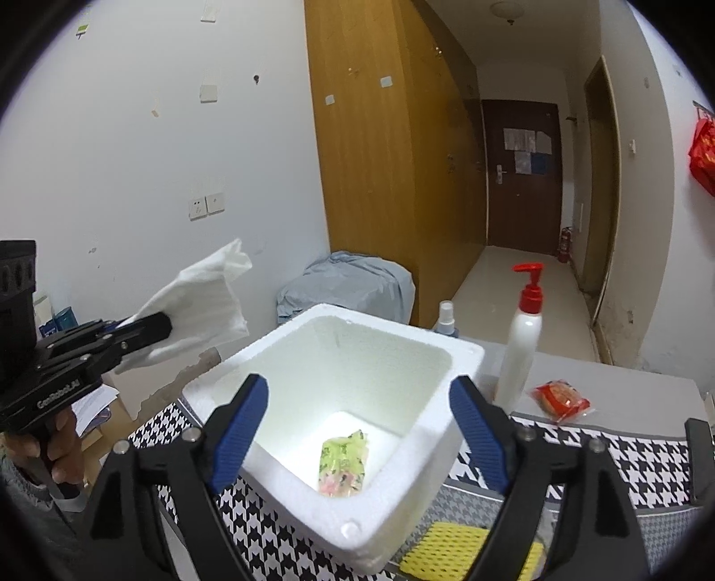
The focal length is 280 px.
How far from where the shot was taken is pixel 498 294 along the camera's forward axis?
2.181 metres

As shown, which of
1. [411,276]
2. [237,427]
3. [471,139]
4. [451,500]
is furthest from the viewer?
[471,139]

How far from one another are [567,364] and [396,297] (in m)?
1.037

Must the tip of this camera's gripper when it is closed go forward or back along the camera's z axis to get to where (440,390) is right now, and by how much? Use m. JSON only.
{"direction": "forward", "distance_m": 0.035}

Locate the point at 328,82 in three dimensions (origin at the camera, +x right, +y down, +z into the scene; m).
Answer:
(-0.169, -1.257, 1.169)

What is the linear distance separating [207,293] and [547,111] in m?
3.942

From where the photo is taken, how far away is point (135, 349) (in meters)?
0.130

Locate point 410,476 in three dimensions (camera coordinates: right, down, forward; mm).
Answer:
(26, 84, 113)

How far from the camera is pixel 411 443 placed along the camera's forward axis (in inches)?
5.16

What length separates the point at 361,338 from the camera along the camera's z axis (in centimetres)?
25.8

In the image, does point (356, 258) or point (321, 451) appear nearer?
point (321, 451)

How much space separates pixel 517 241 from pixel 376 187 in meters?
2.757

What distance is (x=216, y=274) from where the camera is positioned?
0.135 m

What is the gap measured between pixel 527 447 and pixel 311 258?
1.594 m

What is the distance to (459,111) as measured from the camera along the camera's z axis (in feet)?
5.821

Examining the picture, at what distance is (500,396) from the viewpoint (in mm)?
295

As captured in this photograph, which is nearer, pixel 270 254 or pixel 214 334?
pixel 214 334

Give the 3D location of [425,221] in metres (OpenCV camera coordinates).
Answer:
(0.371, -0.457, 1.428)

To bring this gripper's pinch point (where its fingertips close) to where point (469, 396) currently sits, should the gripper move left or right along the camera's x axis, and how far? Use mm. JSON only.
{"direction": "right", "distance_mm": 42}

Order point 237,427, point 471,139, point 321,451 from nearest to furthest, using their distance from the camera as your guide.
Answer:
point 237,427, point 321,451, point 471,139

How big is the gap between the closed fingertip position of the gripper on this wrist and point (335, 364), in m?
0.169

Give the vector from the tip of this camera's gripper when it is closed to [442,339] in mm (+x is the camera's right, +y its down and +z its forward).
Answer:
(67, -8, 85)

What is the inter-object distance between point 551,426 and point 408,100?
1.388 m

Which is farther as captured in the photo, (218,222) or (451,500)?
(218,222)

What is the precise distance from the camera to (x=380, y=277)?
136.6 cm

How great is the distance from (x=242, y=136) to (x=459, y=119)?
5.712 ft

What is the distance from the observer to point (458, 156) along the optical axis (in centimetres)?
183.4
